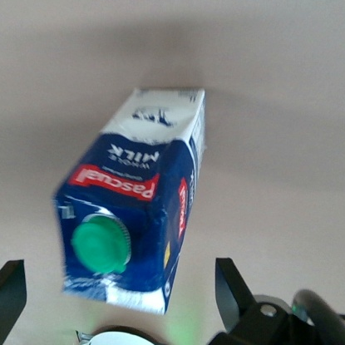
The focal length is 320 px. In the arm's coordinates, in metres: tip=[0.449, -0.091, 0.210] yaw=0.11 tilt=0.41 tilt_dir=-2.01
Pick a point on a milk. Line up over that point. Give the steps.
Milk: pixel (135, 217)
Going straight down, the gripper lands at: (123, 256)
Error right in the picture ≈ 0.005 m
Error up in the picture ≈ 0.018 m
Picture right, in the arm's axes = (cos(yaw), sin(yaw)) = (cos(0.11), sin(0.11)) = (0.994, 0.110)
Picture up, in the arm's axes = (-sin(yaw), cos(yaw)) = (-0.110, 0.994)
Move = error right × picture right + error up × picture up = 0.005 × (0.994, 0.110) + 0.018 × (-0.110, 0.994) = (0.003, 0.018) m
New position = tip + move = (0.449, -0.091) + (0.003, 0.018) = (0.452, -0.073) m
Distance to move = √(0.003² + 0.018²) = 0.018 m
Already lined up (within 0.02 m)? 0.018 < 0.02, so yes
